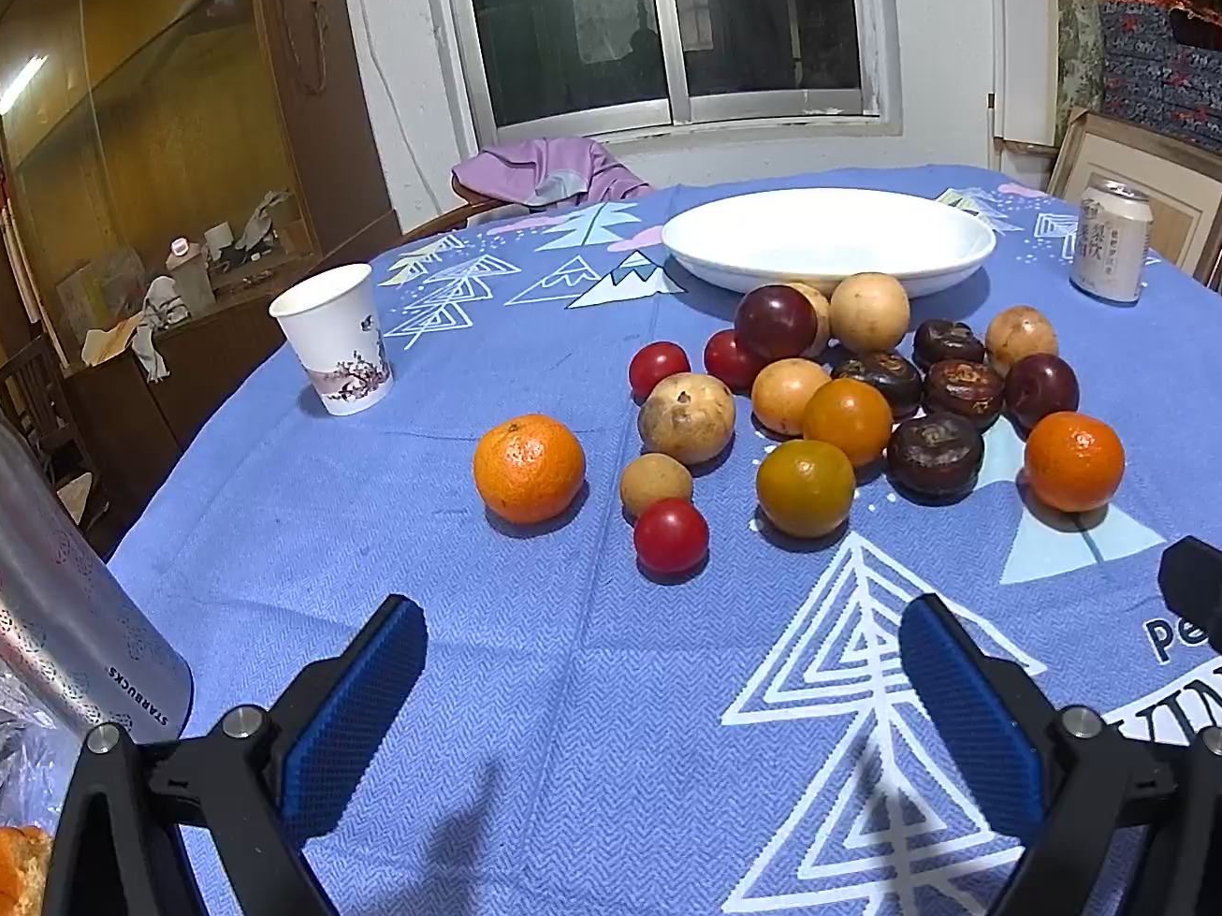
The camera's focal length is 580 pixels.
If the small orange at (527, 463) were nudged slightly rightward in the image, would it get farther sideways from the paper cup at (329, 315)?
yes

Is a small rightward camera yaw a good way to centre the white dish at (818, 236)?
yes

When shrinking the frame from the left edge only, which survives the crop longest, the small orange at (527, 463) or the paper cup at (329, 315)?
the small orange

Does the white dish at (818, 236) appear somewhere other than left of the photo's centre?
yes

